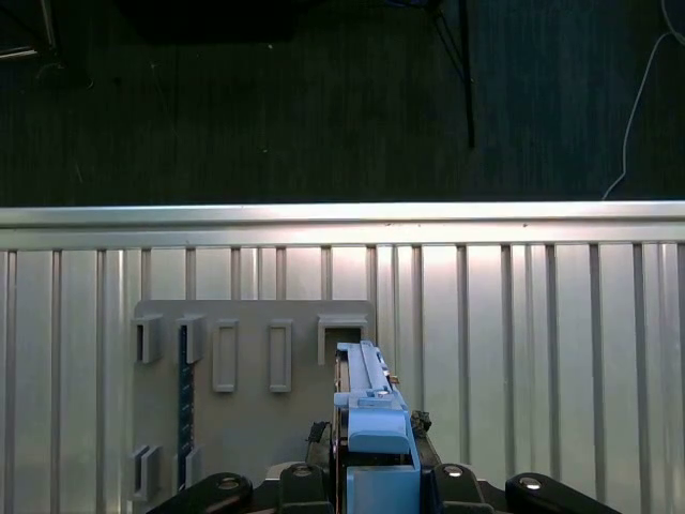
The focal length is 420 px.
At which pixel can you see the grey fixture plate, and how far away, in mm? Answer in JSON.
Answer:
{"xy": [250, 368], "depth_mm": 358}

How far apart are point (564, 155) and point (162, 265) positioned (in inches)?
46.87

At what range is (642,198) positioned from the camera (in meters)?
1.205

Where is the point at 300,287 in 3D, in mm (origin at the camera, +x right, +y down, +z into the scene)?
(-37, 22, 370)

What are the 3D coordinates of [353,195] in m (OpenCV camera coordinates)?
(0.031, -0.186, 1.190)

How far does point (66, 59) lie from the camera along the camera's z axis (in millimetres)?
1094

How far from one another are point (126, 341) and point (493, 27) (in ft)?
4.233

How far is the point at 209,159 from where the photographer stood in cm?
119.1

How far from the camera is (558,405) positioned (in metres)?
0.371

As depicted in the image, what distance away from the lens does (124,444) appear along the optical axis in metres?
0.365

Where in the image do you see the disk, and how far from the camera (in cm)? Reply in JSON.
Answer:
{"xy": [370, 423], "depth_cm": 12.5}

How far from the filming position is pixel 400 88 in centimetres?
120.1

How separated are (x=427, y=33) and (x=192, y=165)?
0.771 meters

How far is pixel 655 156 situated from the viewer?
1.209 metres

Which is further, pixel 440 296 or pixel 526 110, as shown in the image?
pixel 526 110

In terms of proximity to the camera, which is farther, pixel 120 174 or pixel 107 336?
pixel 120 174

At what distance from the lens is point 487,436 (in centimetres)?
37.0

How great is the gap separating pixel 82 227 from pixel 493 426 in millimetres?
402
